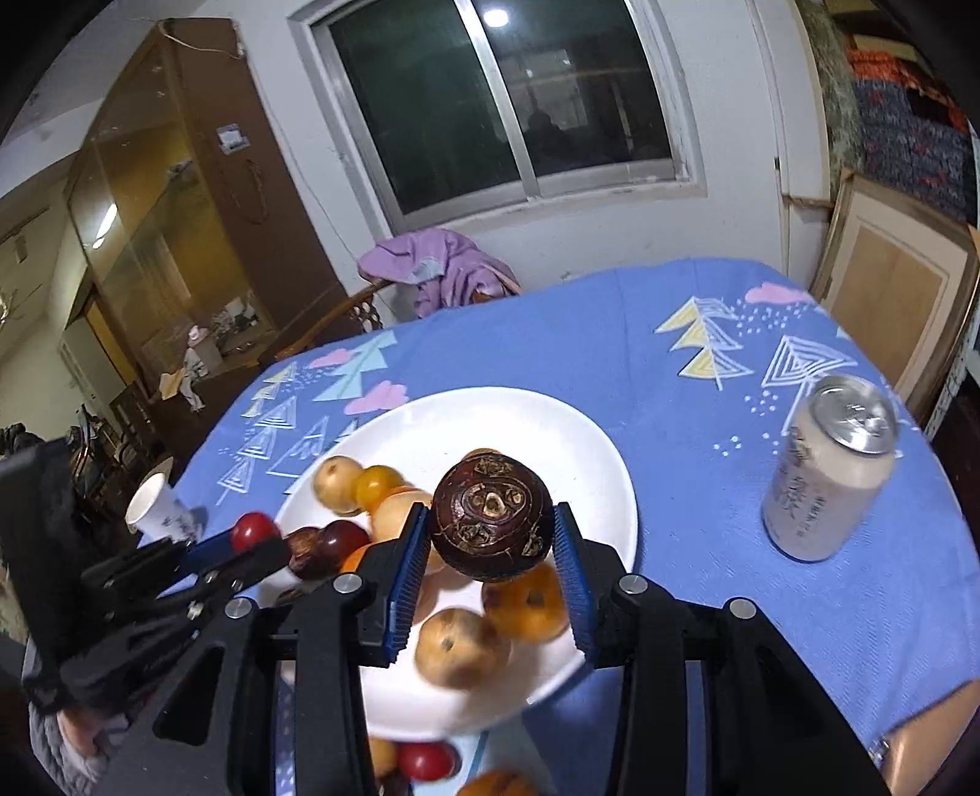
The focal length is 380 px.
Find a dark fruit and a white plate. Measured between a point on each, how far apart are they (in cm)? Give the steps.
Dark fruit: at (491, 518), depth ≈ 11.1 cm
White plate: at (427, 435), depth ≈ 31.2 cm
Offset in the image plane ≈ 5.6 cm
Depth offset = 31.2 − 11.1 = 20.1 cm
Total distance = √(offset in the image plane² + depth offset²) = √(5.6² + 20.1²) = 20.9 cm
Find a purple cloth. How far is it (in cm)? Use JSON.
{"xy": [447, 266], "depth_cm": 95.4}
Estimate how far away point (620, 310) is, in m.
0.390
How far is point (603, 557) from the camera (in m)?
0.089
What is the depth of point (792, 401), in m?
0.226
